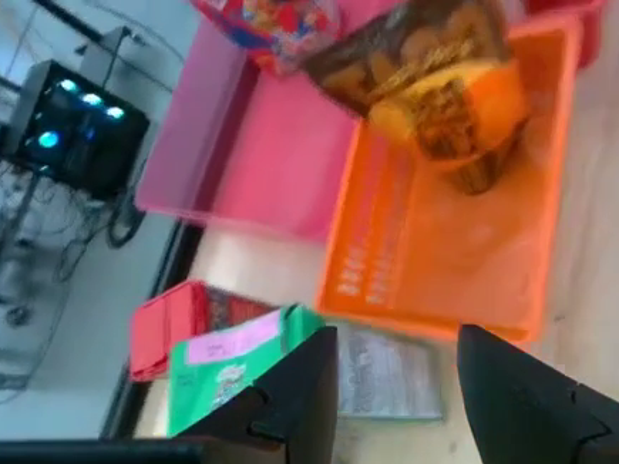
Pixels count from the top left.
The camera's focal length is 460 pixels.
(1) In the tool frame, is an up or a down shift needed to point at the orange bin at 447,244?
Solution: down
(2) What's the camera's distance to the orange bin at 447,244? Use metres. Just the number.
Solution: 0.269
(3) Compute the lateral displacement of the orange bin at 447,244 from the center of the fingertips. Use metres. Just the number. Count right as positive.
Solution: 0.045
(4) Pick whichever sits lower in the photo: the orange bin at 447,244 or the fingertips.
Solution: the fingertips
